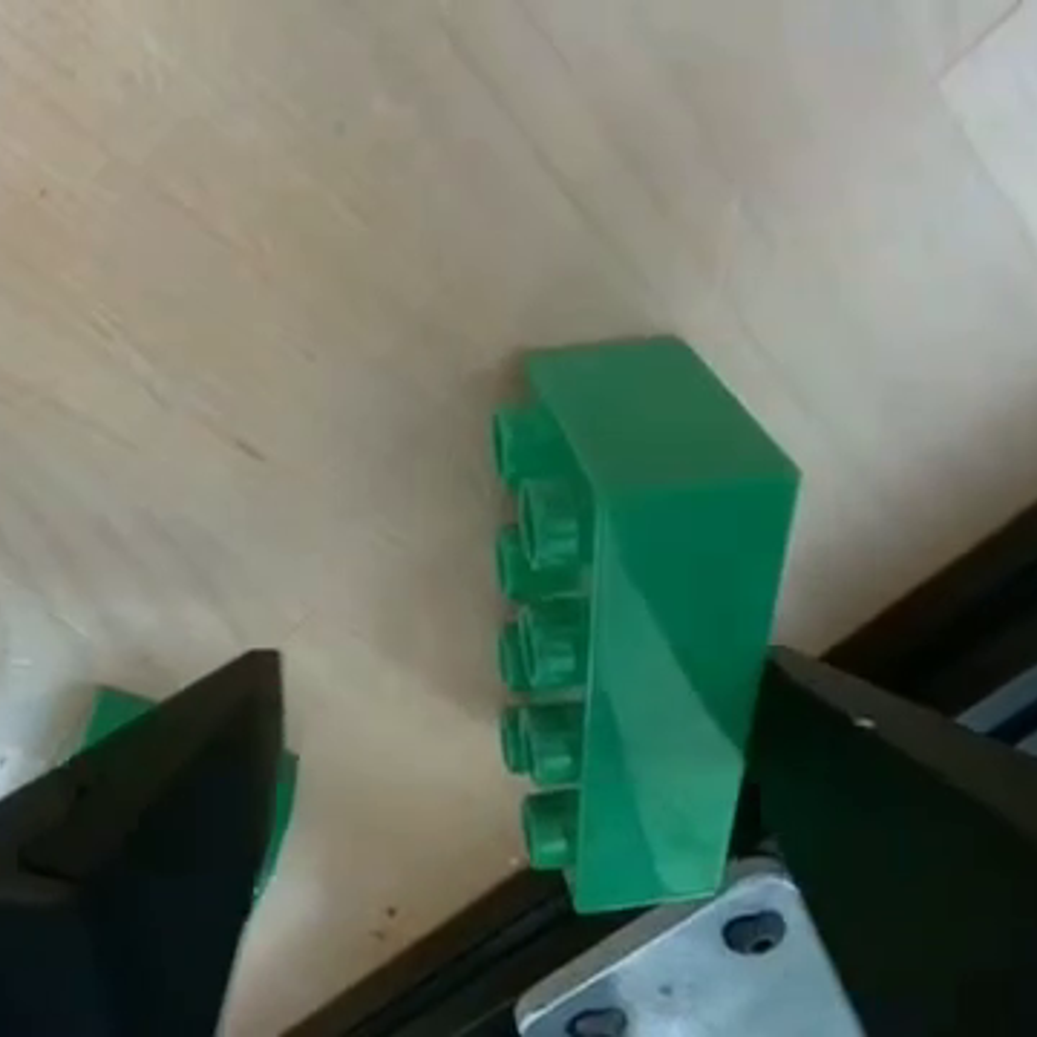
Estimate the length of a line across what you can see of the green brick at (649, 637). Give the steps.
True size ~ 7.2 cm
Edges: (644, 341), (655, 905)
Size in the image = sqrt((655 - 644)**2 + (905 - 341)**2) = 564 px
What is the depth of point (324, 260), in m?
0.10
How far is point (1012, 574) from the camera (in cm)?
13.2
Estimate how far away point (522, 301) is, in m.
0.10
